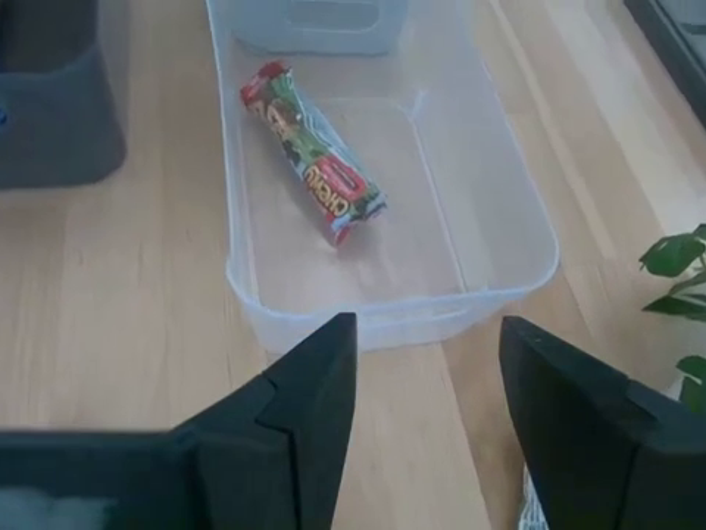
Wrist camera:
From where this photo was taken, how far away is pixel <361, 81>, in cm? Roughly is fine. 34 centimeters
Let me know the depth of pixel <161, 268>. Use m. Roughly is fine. 0.26 meters
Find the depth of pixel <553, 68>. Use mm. 392 millimeters
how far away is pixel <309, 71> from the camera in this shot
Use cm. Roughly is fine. 34 centimeters
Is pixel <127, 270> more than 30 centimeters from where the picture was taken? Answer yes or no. no
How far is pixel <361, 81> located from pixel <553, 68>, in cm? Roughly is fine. 18 centimeters
